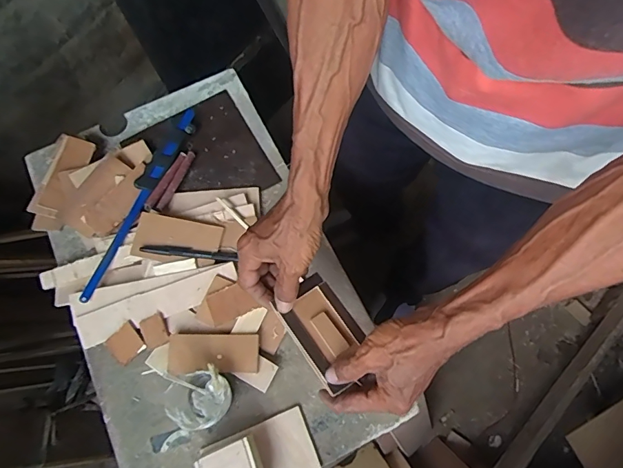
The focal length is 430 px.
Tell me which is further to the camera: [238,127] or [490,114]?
[238,127]

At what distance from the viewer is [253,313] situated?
1.728 feet

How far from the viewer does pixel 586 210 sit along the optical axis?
29.0 cm

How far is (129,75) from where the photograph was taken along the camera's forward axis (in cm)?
121.5

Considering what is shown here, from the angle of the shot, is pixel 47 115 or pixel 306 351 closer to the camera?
pixel 306 351

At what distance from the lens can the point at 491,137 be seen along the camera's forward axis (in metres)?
0.400

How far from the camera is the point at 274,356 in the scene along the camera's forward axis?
0.532 metres

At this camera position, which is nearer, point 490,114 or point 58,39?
point 490,114

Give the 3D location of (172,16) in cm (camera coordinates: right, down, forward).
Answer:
(-26.6, -41.6, 81.4)

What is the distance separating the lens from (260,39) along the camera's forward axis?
1.054 m

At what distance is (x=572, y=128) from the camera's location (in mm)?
361

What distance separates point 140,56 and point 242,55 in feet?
1.204

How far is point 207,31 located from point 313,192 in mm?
687

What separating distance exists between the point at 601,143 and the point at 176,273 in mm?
485

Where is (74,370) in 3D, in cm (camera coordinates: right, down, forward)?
(-56.6, 32.5, 101.4)

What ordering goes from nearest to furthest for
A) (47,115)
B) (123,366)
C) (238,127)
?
(123,366)
(238,127)
(47,115)

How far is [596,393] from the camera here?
1.017 metres

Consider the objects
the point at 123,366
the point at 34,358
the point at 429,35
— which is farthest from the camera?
the point at 34,358

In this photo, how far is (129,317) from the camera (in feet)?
1.778

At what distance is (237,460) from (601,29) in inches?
18.77

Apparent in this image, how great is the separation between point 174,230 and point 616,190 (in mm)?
480

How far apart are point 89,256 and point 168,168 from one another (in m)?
0.159

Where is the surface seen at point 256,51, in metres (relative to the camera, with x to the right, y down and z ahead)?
(-0.140, -0.458, 1.070)
